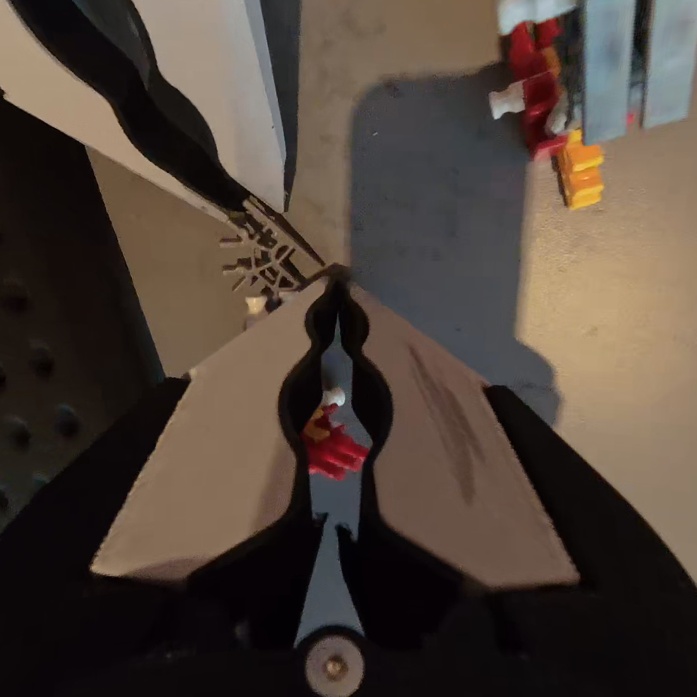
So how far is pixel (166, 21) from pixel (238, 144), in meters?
It's about 0.030 meters.
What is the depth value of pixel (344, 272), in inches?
Somewhere near 6.0 inches.
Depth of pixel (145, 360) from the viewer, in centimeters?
Estimated at 17.0 centimeters.
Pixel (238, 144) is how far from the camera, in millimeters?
I'd estimate 123 millimeters.
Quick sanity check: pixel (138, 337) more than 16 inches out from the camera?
nope
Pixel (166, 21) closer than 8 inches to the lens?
yep
